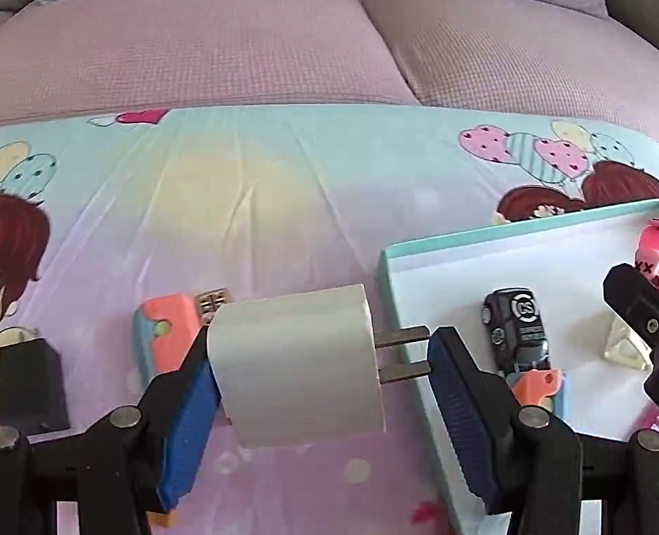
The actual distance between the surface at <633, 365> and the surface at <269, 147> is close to 337 mm.
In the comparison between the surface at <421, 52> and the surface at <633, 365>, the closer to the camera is the surface at <633, 365>.
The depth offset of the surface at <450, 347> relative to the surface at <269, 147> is -239 mm.
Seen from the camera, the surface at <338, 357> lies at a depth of 106 mm.
